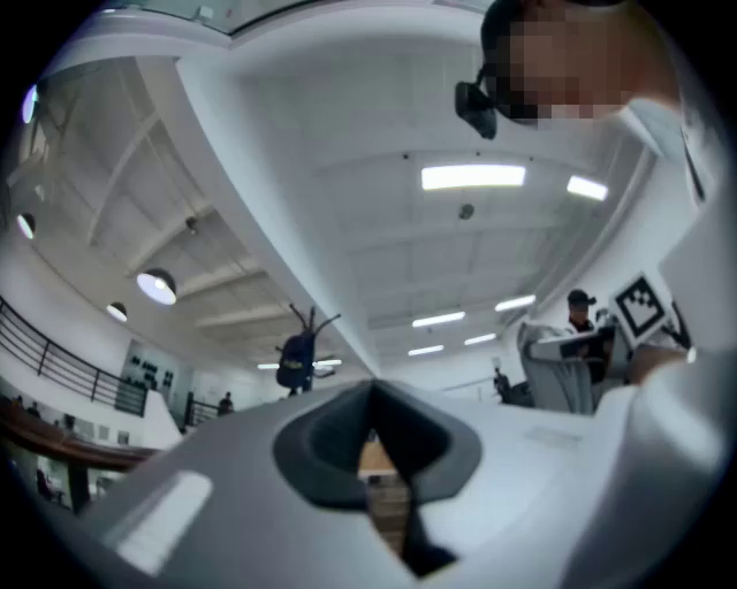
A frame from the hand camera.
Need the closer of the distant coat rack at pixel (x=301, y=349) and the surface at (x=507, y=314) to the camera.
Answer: The distant coat rack at pixel (x=301, y=349).
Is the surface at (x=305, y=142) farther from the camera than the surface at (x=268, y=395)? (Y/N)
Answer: N.
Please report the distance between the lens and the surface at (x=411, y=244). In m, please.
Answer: 3.05 metres.
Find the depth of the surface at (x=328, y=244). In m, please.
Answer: 2.25 metres.
